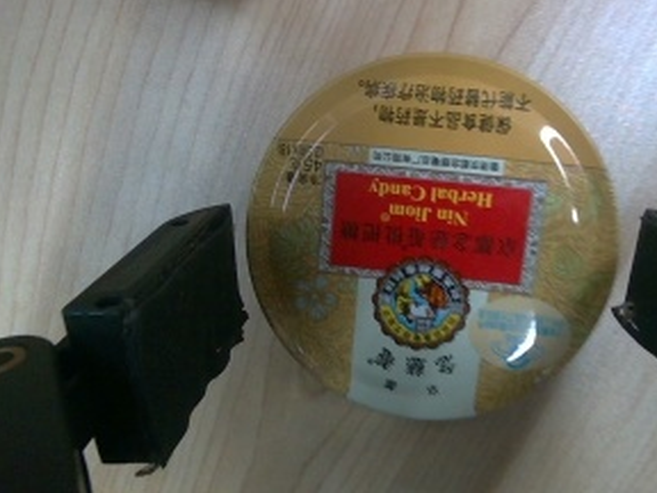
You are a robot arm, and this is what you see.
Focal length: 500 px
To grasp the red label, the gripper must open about 0.015 m.
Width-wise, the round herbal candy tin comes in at 0.070 m.
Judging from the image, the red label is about 0.036 m long.
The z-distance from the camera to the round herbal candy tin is 0.093 m.
